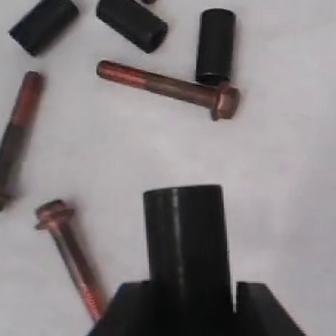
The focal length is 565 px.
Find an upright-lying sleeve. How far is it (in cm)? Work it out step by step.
Position in the image: (215, 44)
Endpoints: (212, 85), (218, 8)
Span in pixels = √((218 − 212)² + (85 − 8)²) = 77 px
True span ≈ 3.7 cm
Depth = focal length × true span ÷ span in pixels = 565 × 3.7 ÷ 77 = 27.1 cm
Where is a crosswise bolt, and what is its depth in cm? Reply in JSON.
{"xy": [164, 86], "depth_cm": 28.2}
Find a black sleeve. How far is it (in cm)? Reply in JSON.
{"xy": [186, 239], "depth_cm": 11.6}
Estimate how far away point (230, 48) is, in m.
0.278
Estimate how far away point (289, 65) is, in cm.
28.5
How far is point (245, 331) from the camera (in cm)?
10.2
